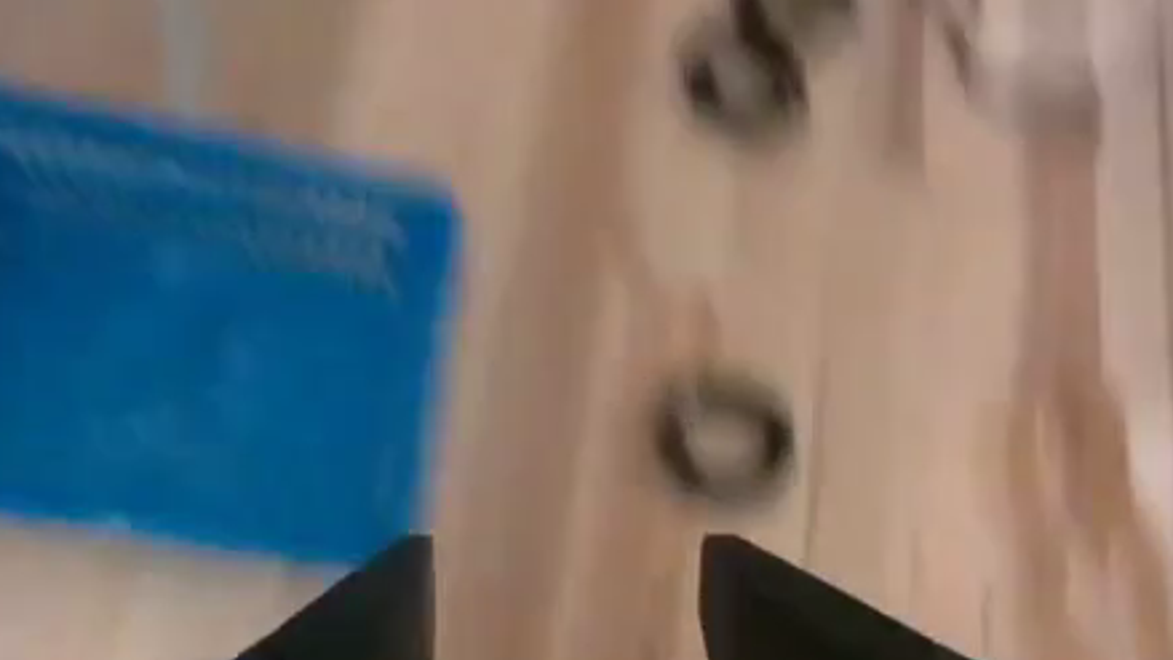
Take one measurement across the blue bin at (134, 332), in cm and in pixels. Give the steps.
Real span: about 12.0 cm
Edge pixels: (92, 522), (155, 118)
Span in pixels = sqrt((155 - 92)^2 + (522 - 118)^2) = 409 px
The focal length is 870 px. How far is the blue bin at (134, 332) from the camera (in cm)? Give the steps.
Depth = focal length * real span / span in pixels = 870 * 12.0 / 409 = 25.5 cm
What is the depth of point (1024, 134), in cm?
39.3
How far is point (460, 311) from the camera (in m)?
0.31
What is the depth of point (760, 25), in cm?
37.4
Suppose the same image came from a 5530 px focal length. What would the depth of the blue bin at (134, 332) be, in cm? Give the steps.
Depth = focal length * real span / span in pixels = 5530 * 12.0 / 409 = 162.2 cm
